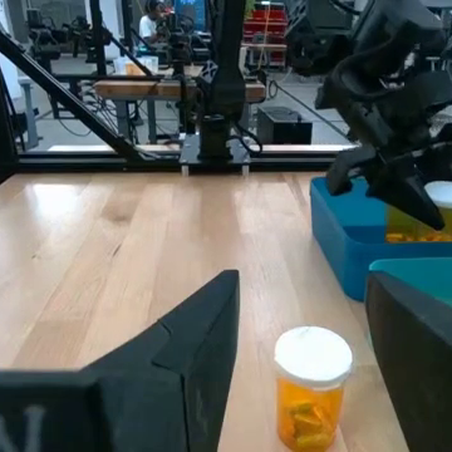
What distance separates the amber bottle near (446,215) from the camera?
In this image, the depth of the amber bottle near (446,215) is roughly 38.5 centimetres.

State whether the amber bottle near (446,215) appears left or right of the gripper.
In this image, the amber bottle near (446,215) sits on the gripper's right.

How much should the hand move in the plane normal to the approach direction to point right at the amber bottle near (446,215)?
In the gripper's own frame, pointing the fingers straight at the amber bottle near (446,215) calls for a shift of 16.5 centimetres to the right and 7.0 centimetres down.

